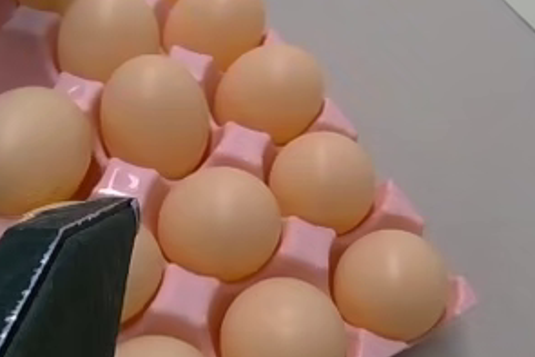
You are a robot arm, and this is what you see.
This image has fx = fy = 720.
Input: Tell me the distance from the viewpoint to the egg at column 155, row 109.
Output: about 10.3 in
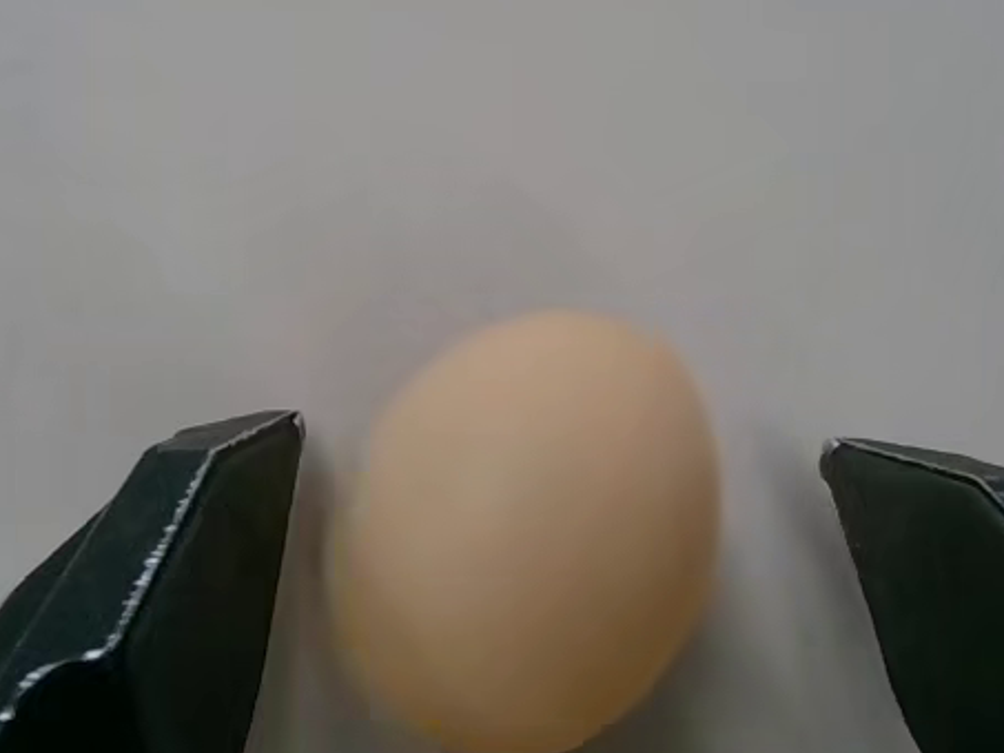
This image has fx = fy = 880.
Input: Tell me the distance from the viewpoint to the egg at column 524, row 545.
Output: about 3.1 in
